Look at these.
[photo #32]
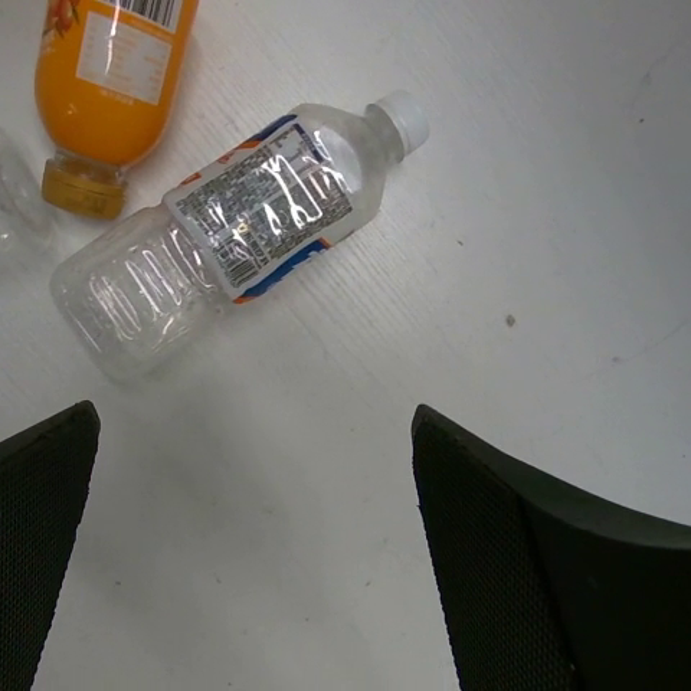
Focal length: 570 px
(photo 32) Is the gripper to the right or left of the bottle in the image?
right
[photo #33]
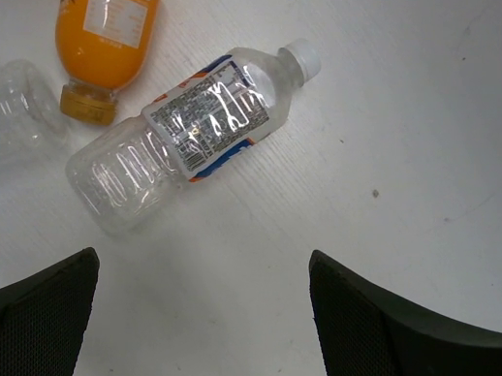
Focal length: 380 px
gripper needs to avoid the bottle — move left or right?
right
